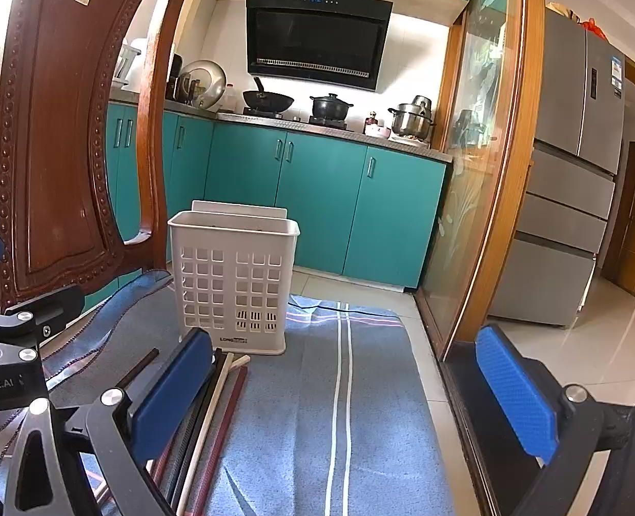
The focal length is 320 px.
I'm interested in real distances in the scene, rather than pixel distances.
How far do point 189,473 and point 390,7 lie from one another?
193.3 cm

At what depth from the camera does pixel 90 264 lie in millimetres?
307

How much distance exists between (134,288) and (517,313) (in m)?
1.664

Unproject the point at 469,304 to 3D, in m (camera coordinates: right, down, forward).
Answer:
(0.535, 0.173, 1.015)

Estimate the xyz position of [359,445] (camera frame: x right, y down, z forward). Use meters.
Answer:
(0.032, 0.165, 0.238)

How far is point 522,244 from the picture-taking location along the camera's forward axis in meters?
1.283

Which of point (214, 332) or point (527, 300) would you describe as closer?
point (214, 332)

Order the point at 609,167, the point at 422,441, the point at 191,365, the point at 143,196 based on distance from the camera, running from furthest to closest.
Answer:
the point at 609,167, the point at 143,196, the point at 422,441, the point at 191,365

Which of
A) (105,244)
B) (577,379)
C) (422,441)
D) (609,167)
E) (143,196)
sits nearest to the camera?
(422,441)

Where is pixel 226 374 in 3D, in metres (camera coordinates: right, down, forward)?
(-0.097, 0.123, 0.306)

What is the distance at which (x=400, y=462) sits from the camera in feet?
0.721

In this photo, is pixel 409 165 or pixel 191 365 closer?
pixel 191 365

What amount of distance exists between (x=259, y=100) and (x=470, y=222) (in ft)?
4.124

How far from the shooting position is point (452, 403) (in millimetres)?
883

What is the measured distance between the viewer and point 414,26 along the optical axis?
1577 mm

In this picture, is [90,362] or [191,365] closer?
[191,365]

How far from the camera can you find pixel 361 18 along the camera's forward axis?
4.481 ft

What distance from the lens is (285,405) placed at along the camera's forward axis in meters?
0.279

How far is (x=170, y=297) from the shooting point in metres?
0.416

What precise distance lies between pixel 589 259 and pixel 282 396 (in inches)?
70.40

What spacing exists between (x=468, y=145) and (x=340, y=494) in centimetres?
140.2

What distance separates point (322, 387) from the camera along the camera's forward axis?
1.010ft

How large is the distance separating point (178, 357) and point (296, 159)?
1502 mm
